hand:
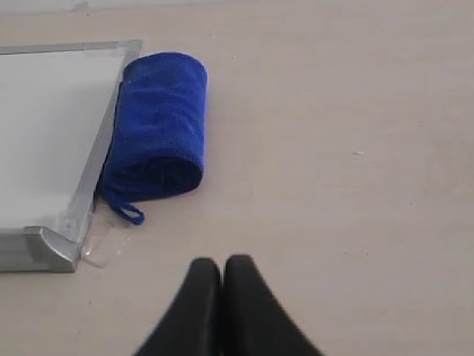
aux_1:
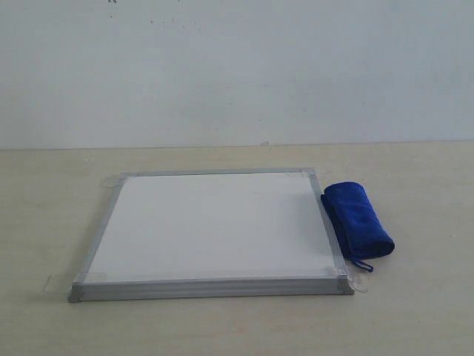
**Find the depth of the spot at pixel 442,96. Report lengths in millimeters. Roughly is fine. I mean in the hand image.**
roughly 467 millimeters

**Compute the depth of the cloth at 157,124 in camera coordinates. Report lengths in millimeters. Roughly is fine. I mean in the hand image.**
roughly 396 millimeters

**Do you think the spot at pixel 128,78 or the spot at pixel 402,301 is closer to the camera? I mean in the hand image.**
the spot at pixel 402,301

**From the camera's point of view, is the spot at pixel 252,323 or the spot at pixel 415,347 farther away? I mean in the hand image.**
the spot at pixel 415,347

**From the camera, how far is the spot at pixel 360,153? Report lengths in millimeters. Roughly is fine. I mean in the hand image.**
roughly 418 millimeters

